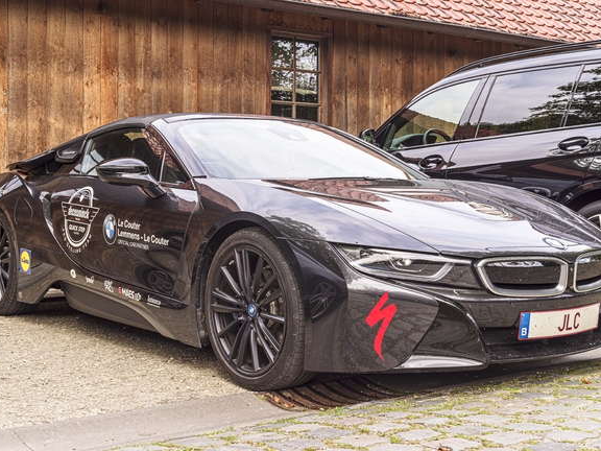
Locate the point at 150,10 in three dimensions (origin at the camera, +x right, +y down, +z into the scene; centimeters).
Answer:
(-163, -233, 1006)

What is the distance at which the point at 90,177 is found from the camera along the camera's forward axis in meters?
5.74

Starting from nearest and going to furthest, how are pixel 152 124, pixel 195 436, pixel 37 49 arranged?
pixel 195 436, pixel 152 124, pixel 37 49

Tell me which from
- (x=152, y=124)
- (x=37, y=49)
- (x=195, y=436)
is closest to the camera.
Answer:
(x=195, y=436)

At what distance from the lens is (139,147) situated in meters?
5.48

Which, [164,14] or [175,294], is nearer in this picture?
[175,294]

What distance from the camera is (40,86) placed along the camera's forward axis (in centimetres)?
930

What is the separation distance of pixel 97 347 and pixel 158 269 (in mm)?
884

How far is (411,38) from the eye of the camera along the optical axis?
12.4m

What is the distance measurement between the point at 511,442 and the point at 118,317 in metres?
2.77

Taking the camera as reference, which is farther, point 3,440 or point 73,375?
point 73,375

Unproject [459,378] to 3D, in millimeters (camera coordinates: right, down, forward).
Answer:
(782, 752, 4551)

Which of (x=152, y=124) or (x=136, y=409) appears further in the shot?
(x=152, y=124)

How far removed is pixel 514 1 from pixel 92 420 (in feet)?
38.9

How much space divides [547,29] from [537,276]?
10266 millimetres

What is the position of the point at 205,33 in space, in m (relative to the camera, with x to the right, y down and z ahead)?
(-1.08, -2.16, 10.46)

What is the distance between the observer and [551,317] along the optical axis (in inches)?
161

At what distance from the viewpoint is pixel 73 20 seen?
9.53 metres

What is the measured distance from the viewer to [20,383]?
15.0 feet

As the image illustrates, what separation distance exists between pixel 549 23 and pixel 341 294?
36.4 feet

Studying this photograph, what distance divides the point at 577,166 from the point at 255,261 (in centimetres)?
266

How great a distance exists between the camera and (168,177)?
5.07 meters

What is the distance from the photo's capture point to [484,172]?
255 inches
